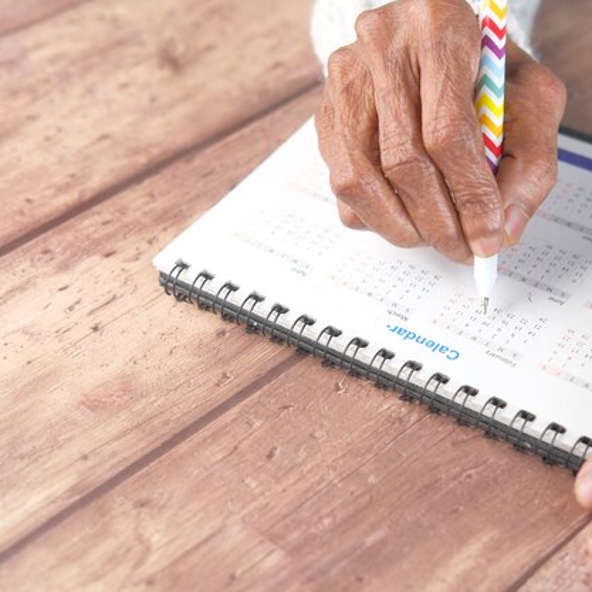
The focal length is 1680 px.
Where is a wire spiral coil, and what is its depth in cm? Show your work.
Position in the image: (376, 368)
Edges: (159, 274), (585, 457)
Apparent size = √((585 - 159)² + (457 - 274)²) = 464 px
Real size ≈ 14.5 cm
Distance = focal length × real size / apparent size = 1680 × 14.5 / 464 = 52.5 cm
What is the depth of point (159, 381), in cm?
53.4
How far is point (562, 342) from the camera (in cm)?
52.8
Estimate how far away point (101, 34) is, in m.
0.702
